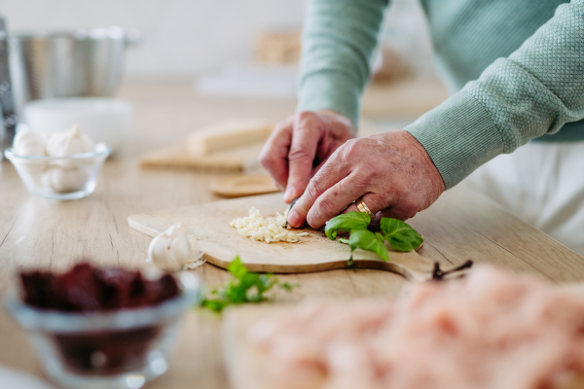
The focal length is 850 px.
What's the distance to the green herb sprig at (370, 238) from the camera position?
1) 56.6cm 2) 38.5cm 3) 26.2cm 4) 83.2cm
Answer:
4
Distance of the stainless steel pot from the lens?
1) 230.2cm 2) 136.6cm
Answer:
2
Find the distance between the glass bowl at (60, 173) and the camera.
1) 103.5cm 2) 446.9cm 3) 215.1cm
Answer:
1
Can you tell how far the ribbed cuff at (457, 137) is from the camera?
1) 186.4cm 2) 129.7cm 3) 90.3cm
Answer:
3
camera to the white bowl at (83, 116) distance pls
1) 957.8cm 2) 242.9cm 3) 122.3cm 4) 482.3cm
Answer:
3
quick q: the surface at (393, 190) under 60cm from the cam?
1) No 2) Yes
Answer:
1
Farther one, the surface at (237, 166) or the surface at (65, 327)?
1) the surface at (65, 327) 2) the surface at (237, 166)
Answer:
2
